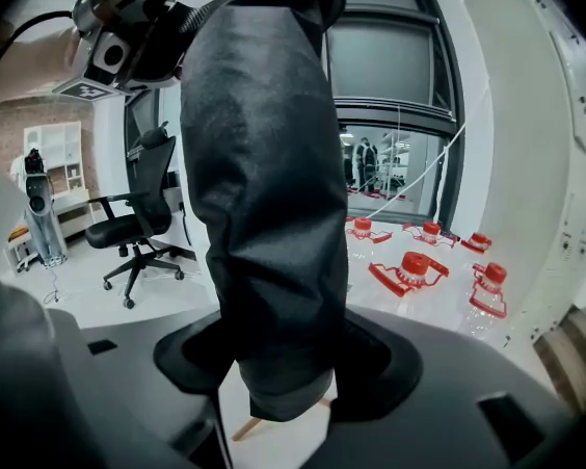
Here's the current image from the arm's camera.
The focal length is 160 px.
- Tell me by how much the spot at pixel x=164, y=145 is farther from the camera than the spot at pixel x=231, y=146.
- Roughly 776 millimeters.
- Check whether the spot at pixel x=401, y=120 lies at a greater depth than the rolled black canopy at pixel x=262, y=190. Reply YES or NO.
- YES.
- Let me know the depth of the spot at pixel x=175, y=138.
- Roughly 809 millimeters.
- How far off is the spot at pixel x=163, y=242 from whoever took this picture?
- Roughly 1266 millimeters.
